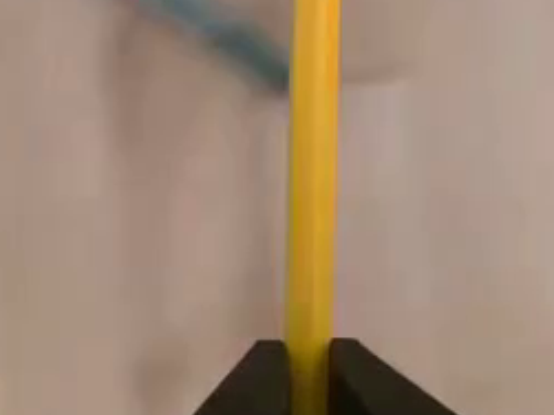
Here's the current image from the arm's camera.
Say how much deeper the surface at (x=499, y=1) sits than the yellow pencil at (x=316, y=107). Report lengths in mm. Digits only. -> 117
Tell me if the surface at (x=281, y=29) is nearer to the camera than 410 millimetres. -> yes
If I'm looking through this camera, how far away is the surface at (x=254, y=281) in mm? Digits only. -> 219
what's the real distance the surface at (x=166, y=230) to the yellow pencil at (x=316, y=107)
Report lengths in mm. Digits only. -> 131
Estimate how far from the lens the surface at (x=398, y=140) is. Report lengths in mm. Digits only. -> 218
